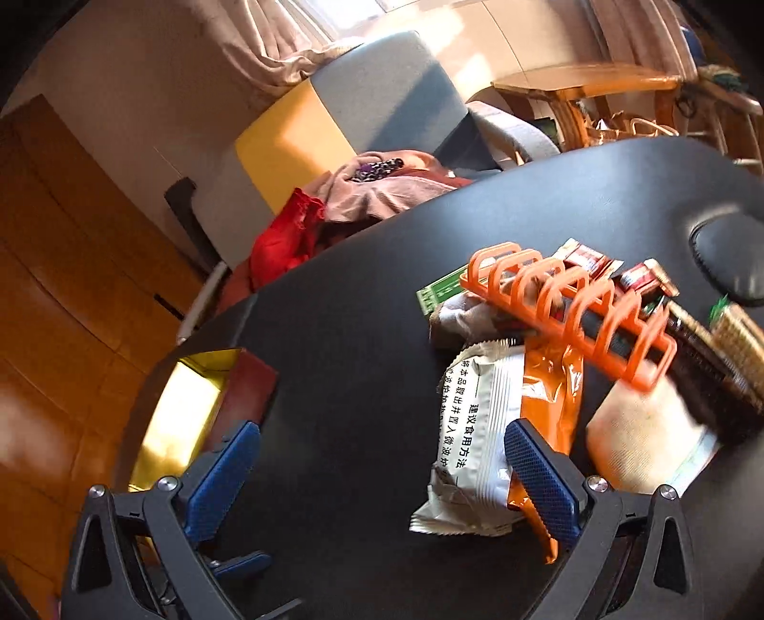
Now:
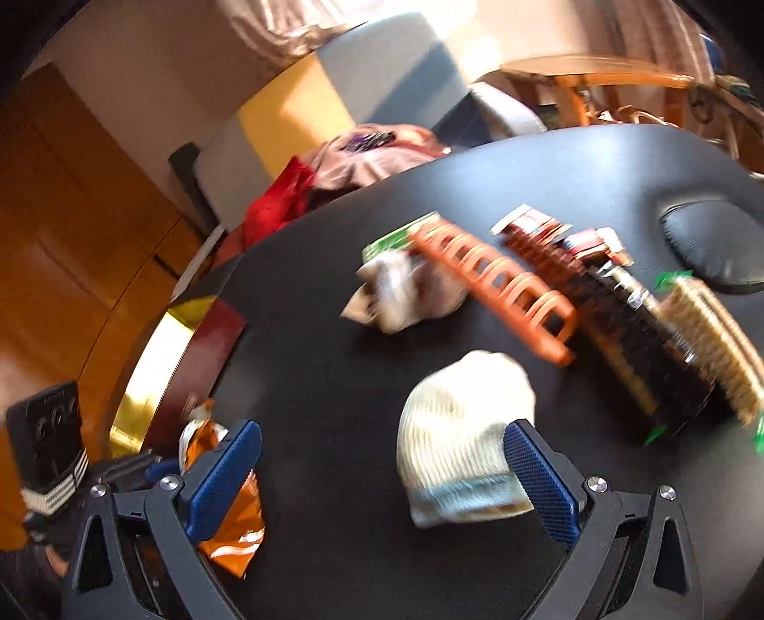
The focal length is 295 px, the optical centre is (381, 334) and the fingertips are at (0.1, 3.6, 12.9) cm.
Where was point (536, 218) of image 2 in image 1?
[590, 254]
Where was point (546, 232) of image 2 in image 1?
[600, 268]
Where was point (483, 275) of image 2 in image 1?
[570, 316]
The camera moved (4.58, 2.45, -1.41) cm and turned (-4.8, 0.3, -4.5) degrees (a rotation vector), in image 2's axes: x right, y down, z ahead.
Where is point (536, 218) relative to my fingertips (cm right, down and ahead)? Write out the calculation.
Match in image 1: (590, 254)
Lens distortion: too large to triangulate
Depth by eye ≈ 19.2 cm
Right of the camera ≈ 12.0 cm
Down from the camera ≈ -9.0 cm
From the fingertips = (right, down, depth) − fingertips = (12.0, -9.0, 19.2) − (0.1, 3.6, 12.9) = (11.9, -12.6, 6.3) cm
Is that point where the fingertips would close? no
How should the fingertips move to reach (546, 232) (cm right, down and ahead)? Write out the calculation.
Match in image 1: (600, 268)
Lens distortion: too large to triangulate
Depth by eye ≈ 18.3 cm
Right of the camera ≈ 12.2 cm
Down from the camera ≈ -7.6 cm
From the fingertips = (right, down, depth) − fingertips = (12.2, -7.6, 18.3) − (0.1, 3.6, 12.9) = (12.1, -11.2, 5.4) cm
Is that point where the fingertips would close? no
